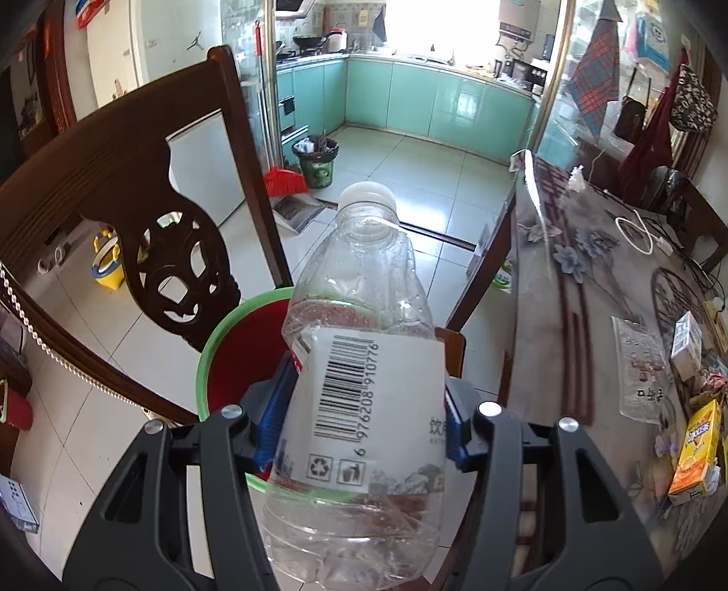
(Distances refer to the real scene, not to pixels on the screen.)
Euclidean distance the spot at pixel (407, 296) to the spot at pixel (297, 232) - 1.39 metres.
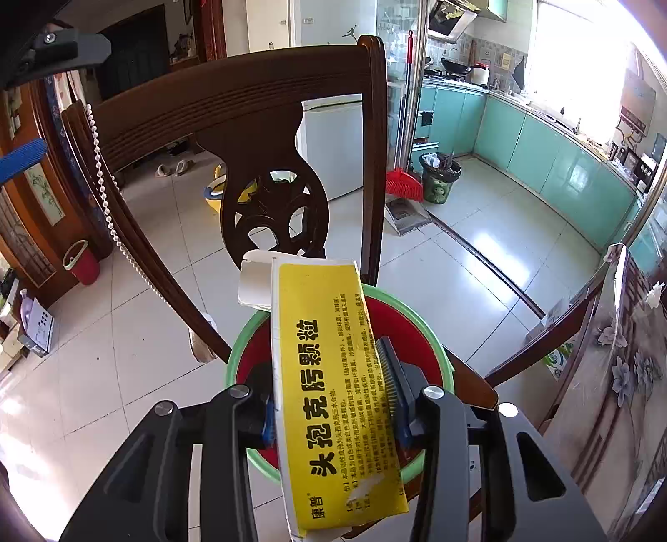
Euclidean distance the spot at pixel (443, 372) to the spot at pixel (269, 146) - 0.33 metres.
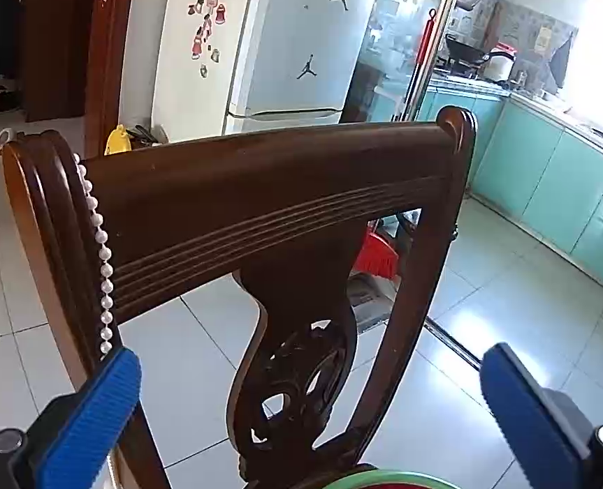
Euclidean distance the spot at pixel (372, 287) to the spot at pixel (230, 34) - 1.05 metres.
